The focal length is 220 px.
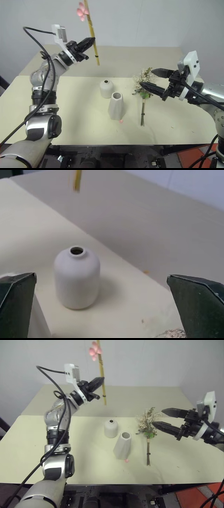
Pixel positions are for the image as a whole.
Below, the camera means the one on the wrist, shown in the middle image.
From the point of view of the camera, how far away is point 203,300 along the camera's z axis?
80 mm

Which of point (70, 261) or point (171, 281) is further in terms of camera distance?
point (70, 261)

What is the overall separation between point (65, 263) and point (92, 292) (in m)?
0.07

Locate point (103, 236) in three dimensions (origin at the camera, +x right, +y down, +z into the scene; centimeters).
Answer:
(-2.0, -4.4, 52.6)

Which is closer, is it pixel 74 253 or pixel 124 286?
pixel 74 253

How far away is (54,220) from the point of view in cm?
55.8

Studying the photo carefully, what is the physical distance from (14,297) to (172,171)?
0.79 metres

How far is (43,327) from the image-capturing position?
8.78 inches

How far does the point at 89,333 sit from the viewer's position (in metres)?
0.32

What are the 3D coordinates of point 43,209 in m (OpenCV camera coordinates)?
(-0.195, -0.128, 0.599)

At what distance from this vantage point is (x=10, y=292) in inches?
2.66

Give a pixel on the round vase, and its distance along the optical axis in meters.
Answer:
[76, 276], 0.303 meters

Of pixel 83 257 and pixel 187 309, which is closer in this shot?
pixel 187 309

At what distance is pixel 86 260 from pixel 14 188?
1.749 feet

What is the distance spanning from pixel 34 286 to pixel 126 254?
0.39 meters

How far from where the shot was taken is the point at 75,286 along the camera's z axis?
31.1cm

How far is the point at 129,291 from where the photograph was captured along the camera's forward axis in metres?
0.40

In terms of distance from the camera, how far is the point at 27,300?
0.09 meters
